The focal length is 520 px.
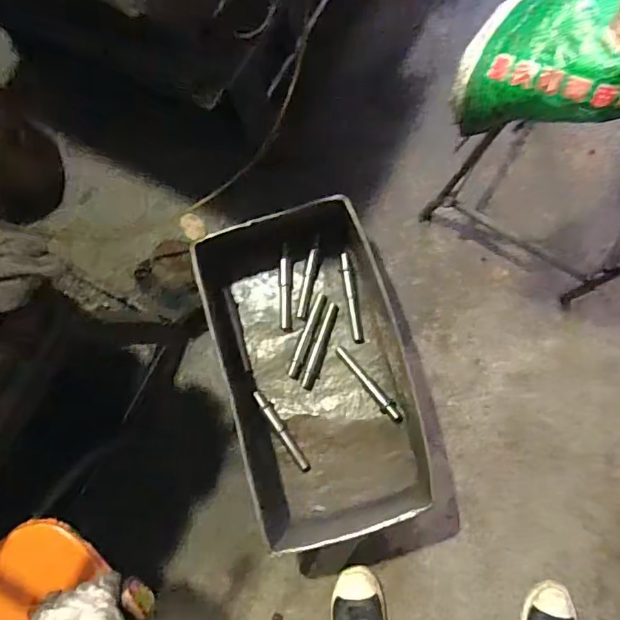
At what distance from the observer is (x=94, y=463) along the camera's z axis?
40.92 inches

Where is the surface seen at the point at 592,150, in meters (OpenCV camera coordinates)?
(0.607, -0.342, 1.108)

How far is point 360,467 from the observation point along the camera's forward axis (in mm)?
1061

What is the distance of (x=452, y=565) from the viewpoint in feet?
3.441

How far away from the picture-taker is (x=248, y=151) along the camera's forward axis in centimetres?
104.7

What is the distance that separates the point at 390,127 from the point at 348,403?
25.16 inches

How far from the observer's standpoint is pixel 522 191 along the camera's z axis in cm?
112.9

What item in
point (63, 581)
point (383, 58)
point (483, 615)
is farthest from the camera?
point (383, 58)

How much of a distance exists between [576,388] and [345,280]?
52.8 cm

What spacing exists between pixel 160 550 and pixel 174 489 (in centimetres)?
12.3

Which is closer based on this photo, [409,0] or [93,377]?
[93,377]

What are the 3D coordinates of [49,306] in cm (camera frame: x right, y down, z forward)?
(-31.8, -0.5, 63.2)

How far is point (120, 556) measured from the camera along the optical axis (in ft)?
3.408

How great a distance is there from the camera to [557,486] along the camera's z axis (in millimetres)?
1065

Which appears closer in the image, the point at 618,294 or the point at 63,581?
the point at 63,581

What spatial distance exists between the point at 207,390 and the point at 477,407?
58.1 cm

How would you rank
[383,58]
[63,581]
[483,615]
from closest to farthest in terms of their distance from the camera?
1. [63,581]
2. [483,615]
3. [383,58]

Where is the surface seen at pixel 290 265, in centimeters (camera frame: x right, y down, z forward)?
(-4.3, -9.7, 112.6)

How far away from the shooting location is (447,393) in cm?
109.2

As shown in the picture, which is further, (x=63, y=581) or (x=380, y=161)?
(x=380, y=161)

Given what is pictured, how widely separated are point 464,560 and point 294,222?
78.4 cm

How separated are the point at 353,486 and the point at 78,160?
0.962 meters

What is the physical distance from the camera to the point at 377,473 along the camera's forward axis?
41.36 inches
